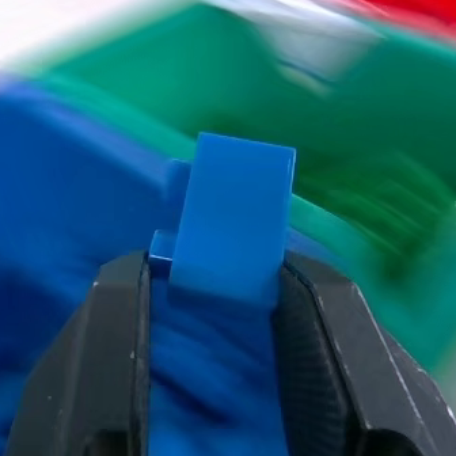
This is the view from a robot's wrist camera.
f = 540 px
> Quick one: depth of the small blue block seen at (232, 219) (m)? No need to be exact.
0.09 metres
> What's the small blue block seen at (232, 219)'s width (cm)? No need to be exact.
2 centimetres
